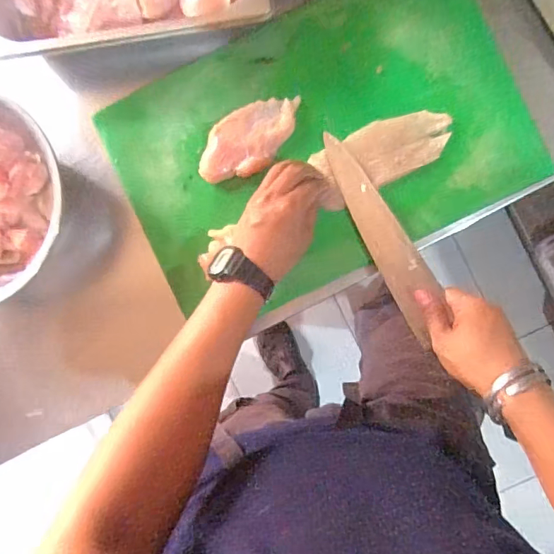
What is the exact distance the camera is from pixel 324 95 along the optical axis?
534 millimetres

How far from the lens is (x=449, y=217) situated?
520mm

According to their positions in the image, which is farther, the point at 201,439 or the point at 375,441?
the point at 375,441

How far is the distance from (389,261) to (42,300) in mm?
420

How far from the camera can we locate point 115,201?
0.586 meters

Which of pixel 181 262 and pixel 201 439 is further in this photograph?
pixel 181 262

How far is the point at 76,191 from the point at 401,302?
0.407 meters

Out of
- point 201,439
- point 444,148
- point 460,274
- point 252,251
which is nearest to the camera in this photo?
point 201,439

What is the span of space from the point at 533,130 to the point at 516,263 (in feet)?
2.958

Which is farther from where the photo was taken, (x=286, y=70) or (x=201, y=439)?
(x=286, y=70)

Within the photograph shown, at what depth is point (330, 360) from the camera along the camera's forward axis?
1.360 m

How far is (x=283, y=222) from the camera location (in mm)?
456

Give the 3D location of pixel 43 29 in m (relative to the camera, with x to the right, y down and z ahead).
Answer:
(-0.285, -0.302, 0.564)

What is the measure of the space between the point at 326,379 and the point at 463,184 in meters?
0.933

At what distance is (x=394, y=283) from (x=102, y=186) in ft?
1.226

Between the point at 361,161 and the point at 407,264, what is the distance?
12.5 centimetres

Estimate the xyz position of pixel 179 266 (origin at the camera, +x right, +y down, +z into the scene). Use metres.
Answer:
(-0.114, -0.012, 0.541)

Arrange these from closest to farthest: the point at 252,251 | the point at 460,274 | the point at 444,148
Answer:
the point at 252,251 < the point at 444,148 < the point at 460,274

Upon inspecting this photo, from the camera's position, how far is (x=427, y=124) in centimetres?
51.1

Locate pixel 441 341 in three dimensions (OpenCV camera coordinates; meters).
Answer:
(0.164, 0.064, 0.461)

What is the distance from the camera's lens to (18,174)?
1.752 ft

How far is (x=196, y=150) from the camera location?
54.2 cm

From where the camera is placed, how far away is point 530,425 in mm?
405
